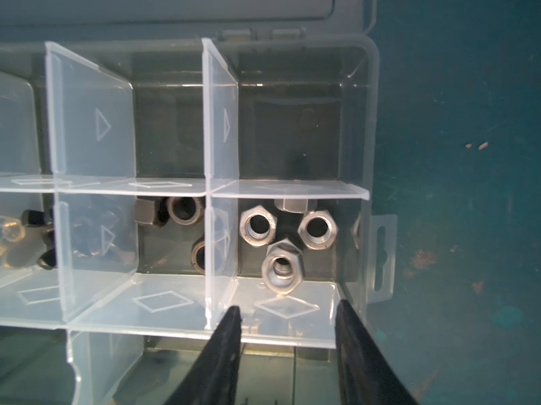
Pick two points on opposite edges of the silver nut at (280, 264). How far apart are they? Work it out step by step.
True span ≈ 2.7 cm
Edges: (267, 250), (299, 284)
Apparent span = sqrt((299 - 267)^2 + (284 - 250)^2) = 47 px
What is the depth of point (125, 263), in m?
0.157
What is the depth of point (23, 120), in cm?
15.7
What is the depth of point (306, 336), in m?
0.109
